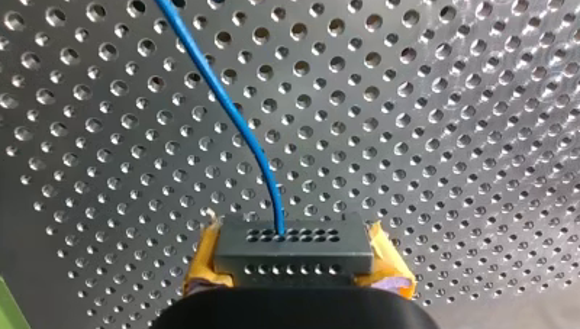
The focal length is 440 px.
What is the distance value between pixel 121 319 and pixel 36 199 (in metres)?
0.12

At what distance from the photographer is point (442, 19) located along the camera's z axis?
9.52 inches

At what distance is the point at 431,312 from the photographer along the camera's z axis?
36.5 centimetres

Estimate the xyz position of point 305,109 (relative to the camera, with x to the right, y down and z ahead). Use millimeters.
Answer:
(9, -32, 258)

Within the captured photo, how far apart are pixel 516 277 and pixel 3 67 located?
1.258ft

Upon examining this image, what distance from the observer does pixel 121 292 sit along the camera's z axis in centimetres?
31.8

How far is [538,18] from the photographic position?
24.6 cm

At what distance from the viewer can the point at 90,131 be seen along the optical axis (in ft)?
0.83

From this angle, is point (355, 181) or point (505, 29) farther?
point (355, 181)

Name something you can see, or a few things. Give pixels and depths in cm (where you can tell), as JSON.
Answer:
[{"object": "dark grey connector", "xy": [293, 244], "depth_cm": 12.2}, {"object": "blue cable", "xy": [226, 102]}]

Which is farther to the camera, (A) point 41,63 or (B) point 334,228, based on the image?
(A) point 41,63

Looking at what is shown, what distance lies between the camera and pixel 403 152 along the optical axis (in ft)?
0.92

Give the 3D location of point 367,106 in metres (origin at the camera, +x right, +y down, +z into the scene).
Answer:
(0.046, -0.034, 0.262)

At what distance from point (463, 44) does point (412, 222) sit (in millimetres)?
127

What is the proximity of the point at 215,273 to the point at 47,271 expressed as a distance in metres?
0.24

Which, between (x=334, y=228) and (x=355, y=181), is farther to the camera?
(x=355, y=181)

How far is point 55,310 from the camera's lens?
32.2 centimetres

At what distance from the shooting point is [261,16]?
229 millimetres
